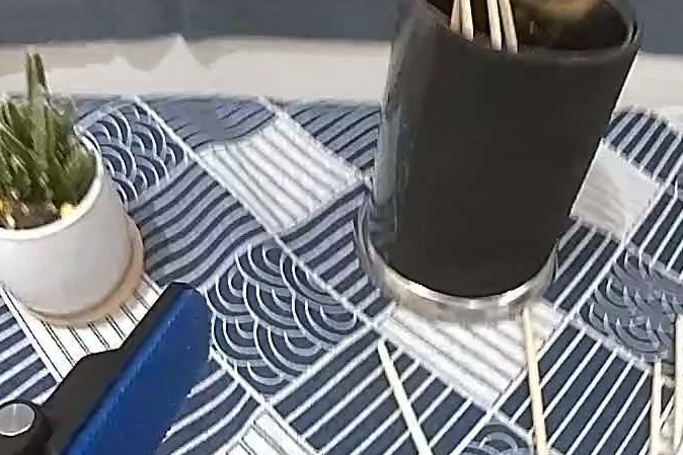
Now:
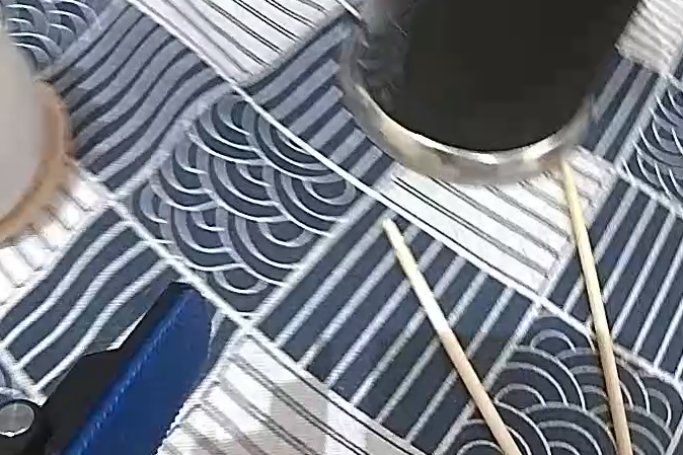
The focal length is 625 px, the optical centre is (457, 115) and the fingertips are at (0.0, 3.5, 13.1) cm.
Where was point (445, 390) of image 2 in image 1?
out of view
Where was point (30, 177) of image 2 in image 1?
[112, 282]
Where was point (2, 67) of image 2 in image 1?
[102, 199]
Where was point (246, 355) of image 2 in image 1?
[262, 425]
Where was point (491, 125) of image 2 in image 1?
[463, 278]
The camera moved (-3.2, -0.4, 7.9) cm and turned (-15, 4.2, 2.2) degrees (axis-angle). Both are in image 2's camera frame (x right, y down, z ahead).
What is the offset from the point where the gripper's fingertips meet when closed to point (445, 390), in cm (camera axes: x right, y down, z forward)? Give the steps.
Match in image 1: out of view, so can't triangulate
Depth ≈ 20.0 cm
Right of the camera ≈ -0.4 cm
Down from the camera ≈ 9.5 cm
From the fingertips = (right, down, depth) − fingertips = (-0.4, 9.5, 20.0) − (0.0, 3.5, 13.1) = (-0.4, 6.0, 6.9) cm
Would closing now pinch that exact spot? no
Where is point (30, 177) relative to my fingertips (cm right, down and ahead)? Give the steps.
Match in image 1: (112, 282)
Lens distortion: too large to triangulate
Depth ≈ 19.1 cm
Right of the camera ≈ -15.8 cm
Down from the camera ≈ 2.3 cm
From the fingertips = (right, down, depth) − fingertips = (-15.8, 2.3, 19.1) − (0.0, 3.5, 13.1) = (-15.8, -1.2, 6.0) cm
Would closing now pinch that exact spot? no
